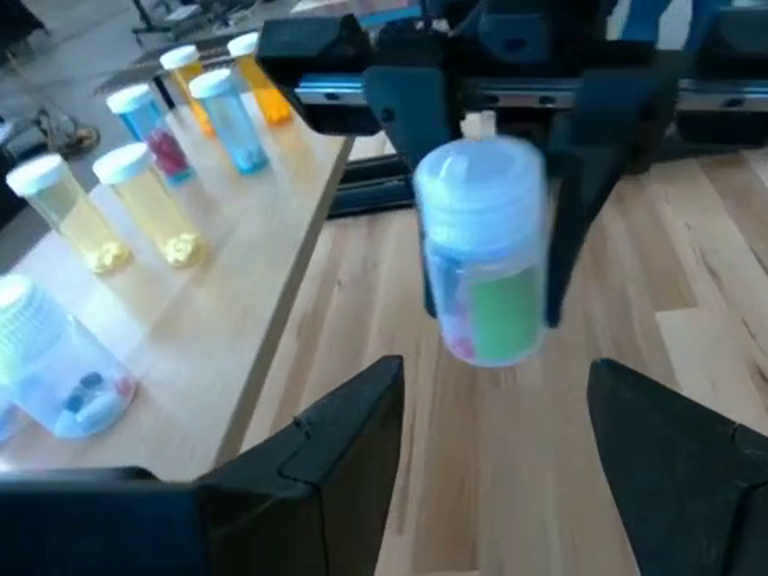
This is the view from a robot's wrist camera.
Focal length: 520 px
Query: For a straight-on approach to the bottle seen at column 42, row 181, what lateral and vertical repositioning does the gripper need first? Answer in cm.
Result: 21.7cm to the left and 2.0cm up
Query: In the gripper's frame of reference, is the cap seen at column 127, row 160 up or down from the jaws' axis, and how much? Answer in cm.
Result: 3.1cm up
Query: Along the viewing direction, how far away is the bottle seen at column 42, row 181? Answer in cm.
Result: about 25.4cm
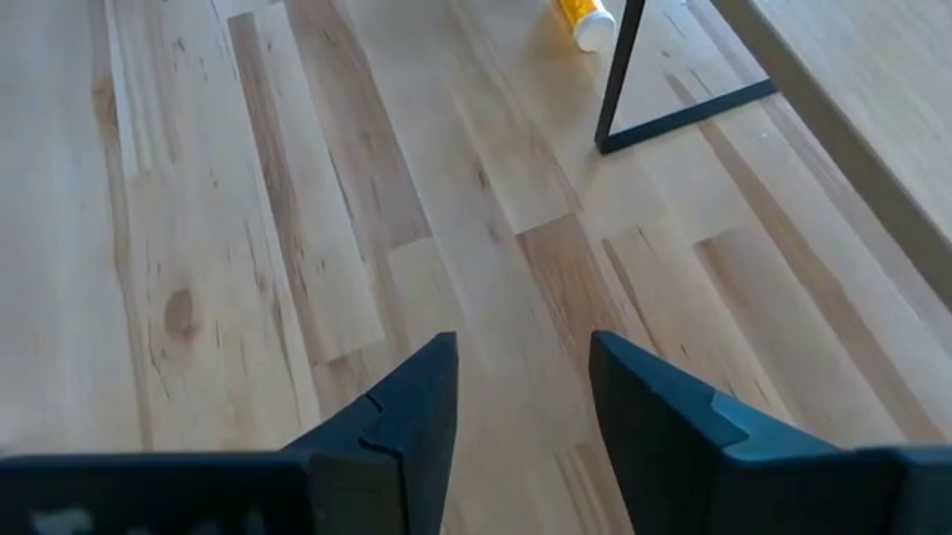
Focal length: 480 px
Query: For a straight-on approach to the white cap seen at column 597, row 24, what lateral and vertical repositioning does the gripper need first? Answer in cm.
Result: 6.3cm to the right and 9.5cm up
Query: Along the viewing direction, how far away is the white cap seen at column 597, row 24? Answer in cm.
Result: about 32.0cm
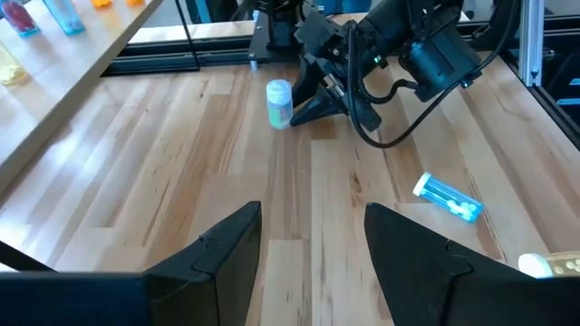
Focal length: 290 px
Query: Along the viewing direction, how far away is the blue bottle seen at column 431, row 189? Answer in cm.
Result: about 30.0cm
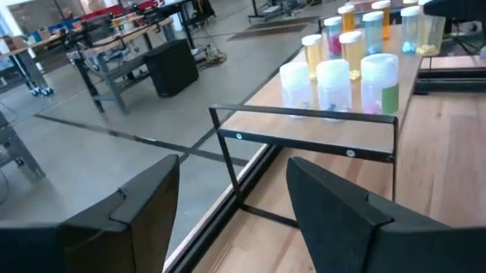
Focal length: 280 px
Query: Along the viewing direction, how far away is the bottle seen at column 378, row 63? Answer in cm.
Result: about 25.5cm
